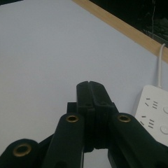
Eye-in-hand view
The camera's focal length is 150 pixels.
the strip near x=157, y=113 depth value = 27.3 cm
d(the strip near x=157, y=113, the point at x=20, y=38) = 36.9 cm
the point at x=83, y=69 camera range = 36.0 cm
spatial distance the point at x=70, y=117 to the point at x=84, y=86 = 3.7 cm
